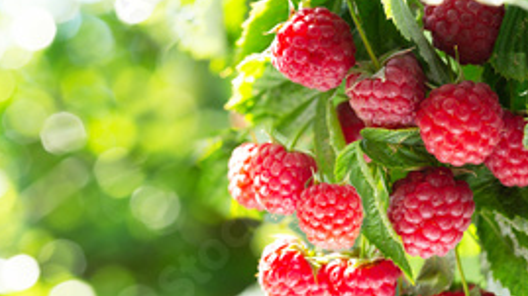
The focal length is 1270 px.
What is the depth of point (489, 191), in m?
0.30
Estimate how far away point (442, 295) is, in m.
0.33
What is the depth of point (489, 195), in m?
0.30
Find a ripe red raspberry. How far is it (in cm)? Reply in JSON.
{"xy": [430, 210], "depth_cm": 28.1}
